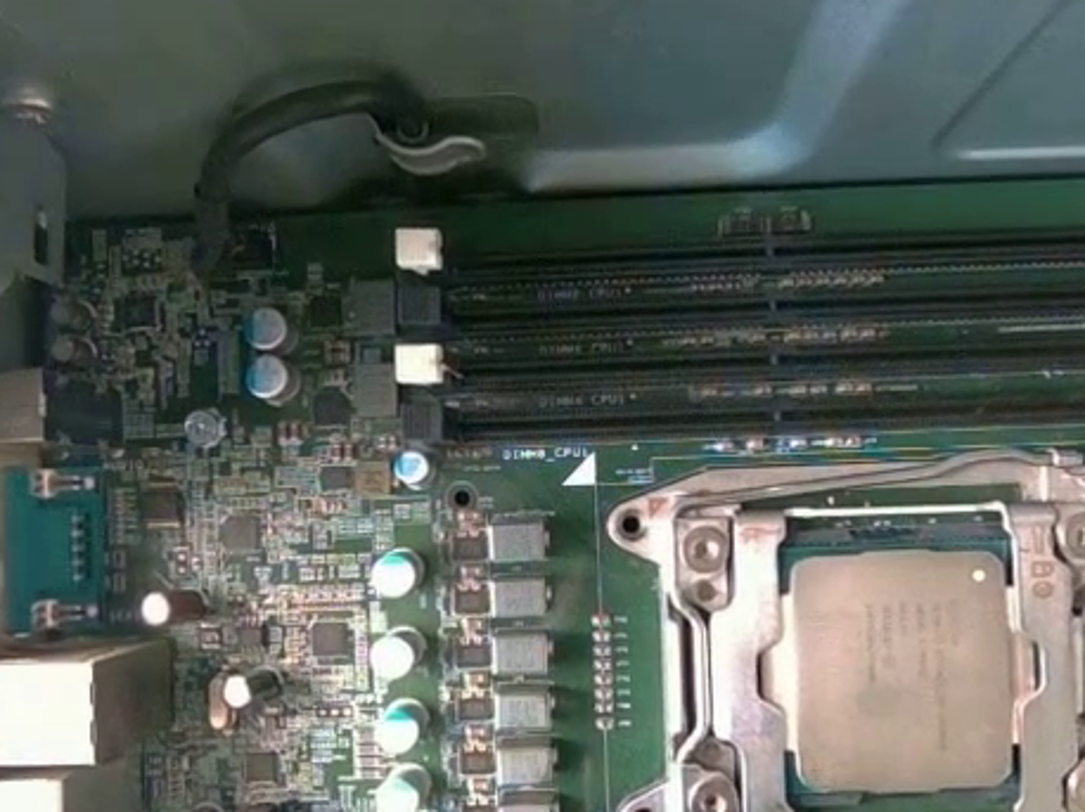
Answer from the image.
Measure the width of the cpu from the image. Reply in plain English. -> Somewhere near 0.044 m.
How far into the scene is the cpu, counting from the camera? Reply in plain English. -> The camera is 0.168 m from the cpu.
